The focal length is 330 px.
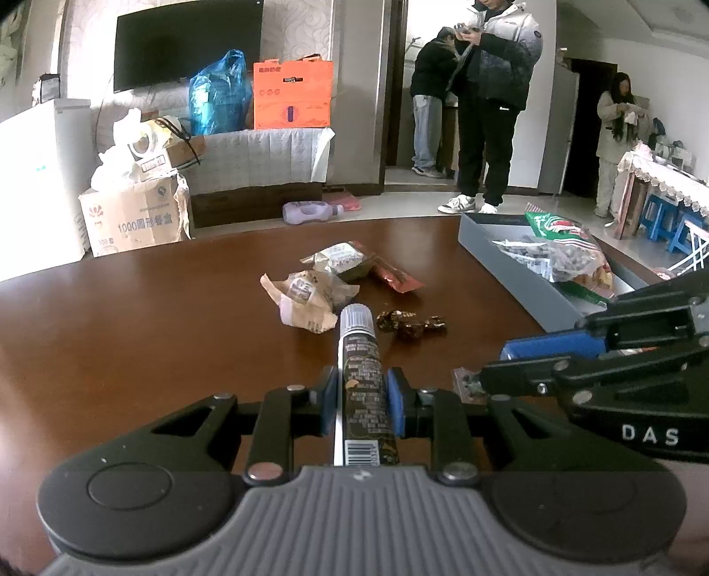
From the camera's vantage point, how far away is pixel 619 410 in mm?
73

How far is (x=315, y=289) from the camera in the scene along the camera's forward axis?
0.24m

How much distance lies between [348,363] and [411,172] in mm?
3560

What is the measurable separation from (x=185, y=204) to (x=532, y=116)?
3.28 m

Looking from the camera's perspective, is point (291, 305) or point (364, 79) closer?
point (291, 305)

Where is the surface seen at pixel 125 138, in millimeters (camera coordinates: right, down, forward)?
(-1071, -705, 1094)

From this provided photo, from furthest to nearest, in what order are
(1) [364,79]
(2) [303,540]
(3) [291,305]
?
(1) [364,79]
(3) [291,305]
(2) [303,540]

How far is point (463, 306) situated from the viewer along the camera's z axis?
1.003 ft

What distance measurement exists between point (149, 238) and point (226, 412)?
4.994 feet

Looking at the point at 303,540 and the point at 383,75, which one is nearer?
the point at 303,540

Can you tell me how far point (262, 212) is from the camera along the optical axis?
1.83 m

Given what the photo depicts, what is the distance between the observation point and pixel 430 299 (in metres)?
0.31

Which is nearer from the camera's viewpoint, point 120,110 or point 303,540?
point 303,540

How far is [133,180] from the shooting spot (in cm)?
115.1

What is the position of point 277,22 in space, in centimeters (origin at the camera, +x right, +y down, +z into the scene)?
(-54.8, -179.2, 157.5)

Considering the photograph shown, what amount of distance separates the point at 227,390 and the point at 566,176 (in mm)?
4792

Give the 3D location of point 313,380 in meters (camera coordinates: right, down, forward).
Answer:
(-0.032, 0.061, 0.221)

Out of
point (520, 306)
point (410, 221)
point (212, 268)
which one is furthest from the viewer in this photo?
point (410, 221)

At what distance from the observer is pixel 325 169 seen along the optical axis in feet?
5.86

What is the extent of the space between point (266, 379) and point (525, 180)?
364.7cm

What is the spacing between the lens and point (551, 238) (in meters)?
0.34

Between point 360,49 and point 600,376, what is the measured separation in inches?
96.67

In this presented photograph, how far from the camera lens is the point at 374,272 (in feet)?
1.12
